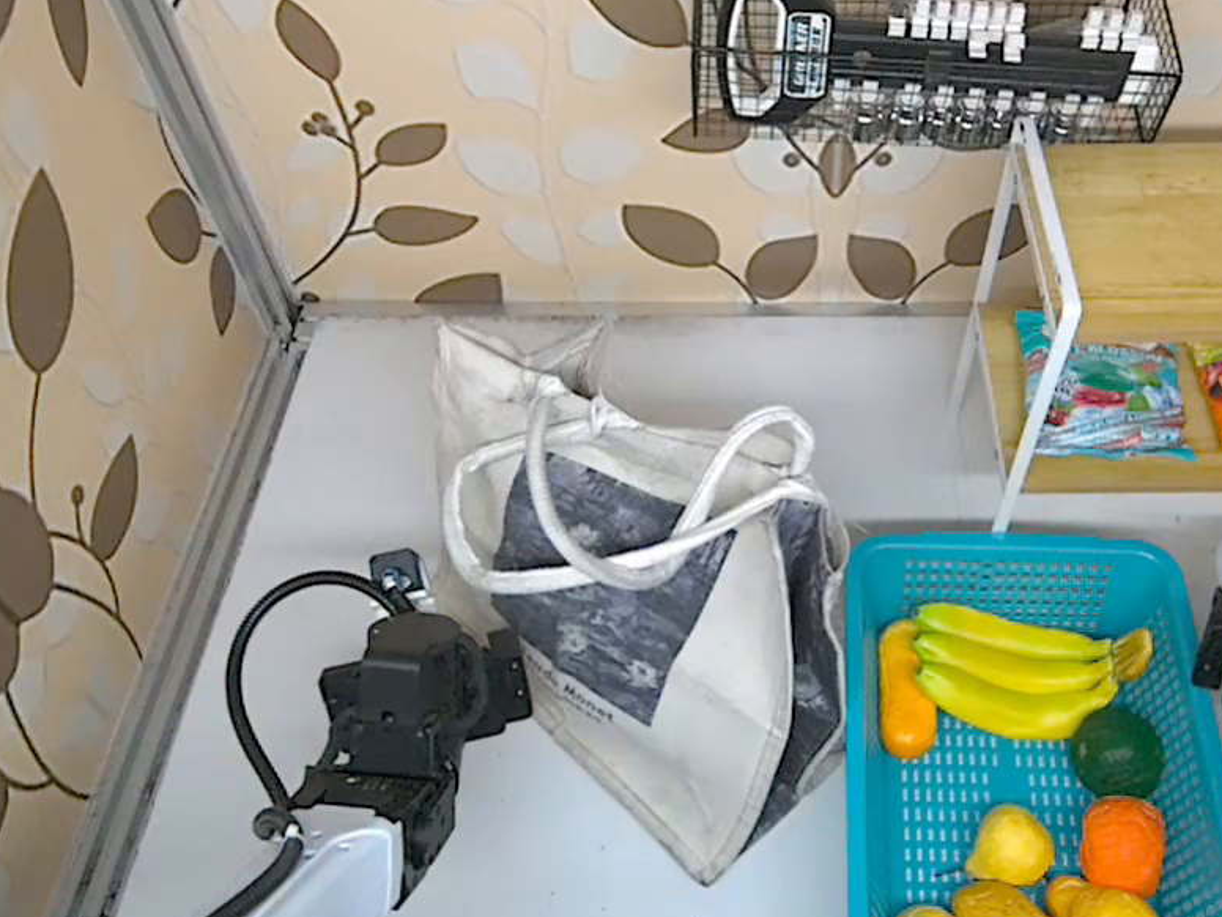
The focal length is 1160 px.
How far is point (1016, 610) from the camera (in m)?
0.961
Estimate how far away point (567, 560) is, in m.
0.741
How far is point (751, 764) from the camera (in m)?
0.820
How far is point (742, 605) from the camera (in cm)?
82.7
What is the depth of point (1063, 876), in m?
0.834
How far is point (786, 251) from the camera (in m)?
1.212
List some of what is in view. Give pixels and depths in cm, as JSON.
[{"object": "green avocado", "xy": [1117, 752], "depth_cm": 85.4}, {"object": "orange tangerine", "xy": [1125, 842], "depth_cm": 81.8}, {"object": "white wooden shelf rack", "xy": [1142, 238], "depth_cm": 81.8}, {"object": "green banana bunch", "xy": [989, 671], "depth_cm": 91.6}, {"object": "red green candy bag", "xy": [1115, 400], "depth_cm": 90.5}]
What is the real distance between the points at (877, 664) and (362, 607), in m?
0.395
